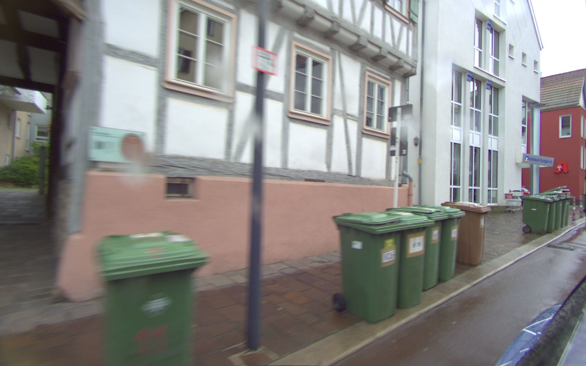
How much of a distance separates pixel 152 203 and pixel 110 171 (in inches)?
24.5

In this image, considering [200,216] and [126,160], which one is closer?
[126,160]

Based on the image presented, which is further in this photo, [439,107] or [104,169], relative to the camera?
[439,107]

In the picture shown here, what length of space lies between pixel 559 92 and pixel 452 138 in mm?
24994

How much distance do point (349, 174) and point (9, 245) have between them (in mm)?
6151

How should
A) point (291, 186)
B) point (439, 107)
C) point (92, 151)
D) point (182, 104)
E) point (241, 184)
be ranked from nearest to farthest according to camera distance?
point (92, 151) → point (182, 104) → point (241, 184) → point (291, 186) → point (439, 107)

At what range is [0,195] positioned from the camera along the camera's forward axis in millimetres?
8363

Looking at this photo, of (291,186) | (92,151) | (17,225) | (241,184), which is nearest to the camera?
(92,151)

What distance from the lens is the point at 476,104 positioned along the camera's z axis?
46.4 feet

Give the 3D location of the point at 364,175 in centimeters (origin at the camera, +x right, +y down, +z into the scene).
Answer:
(173, -10, 697)

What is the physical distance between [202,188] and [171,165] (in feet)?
1.77

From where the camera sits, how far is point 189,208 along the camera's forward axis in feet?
14.1

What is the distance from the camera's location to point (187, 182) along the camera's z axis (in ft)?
14.9

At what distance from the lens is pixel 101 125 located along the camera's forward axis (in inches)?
147

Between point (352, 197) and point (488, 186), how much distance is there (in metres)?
11.4

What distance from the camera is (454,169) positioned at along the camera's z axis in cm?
1483

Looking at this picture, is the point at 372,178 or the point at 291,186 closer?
the point at 291,186

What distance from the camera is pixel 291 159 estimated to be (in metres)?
5.62

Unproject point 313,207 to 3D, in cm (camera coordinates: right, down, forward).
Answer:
(47, 52, 579)

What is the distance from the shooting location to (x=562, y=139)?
27.2 m

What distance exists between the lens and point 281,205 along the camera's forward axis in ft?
17.3

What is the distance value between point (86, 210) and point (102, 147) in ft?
2.47

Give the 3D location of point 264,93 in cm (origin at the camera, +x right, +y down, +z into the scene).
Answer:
(-22, -74, 270)
